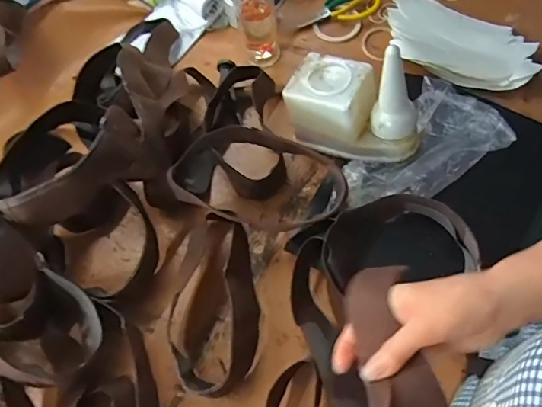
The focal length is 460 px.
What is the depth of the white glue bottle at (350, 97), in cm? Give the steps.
Edge pixels: (286, 108), (414, 108)
Physical size ≈ 19.8 cm
Apparent size = 414 - 286 = 128 px
Distance = focal length × physical size / apparent size = 460 × 19.8 / 128 = 71.2 cm
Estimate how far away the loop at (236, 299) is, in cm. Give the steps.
Edge pixels: (233, 220), (201, 396)
Physical size ≈ 25.2 cm
Apparent size = √((233 - 201)² + (396 - 220)²) = 179 px
Distance = focal length × physical size / apparent size = 460 × 25.2 / 179 = 64.8 cm
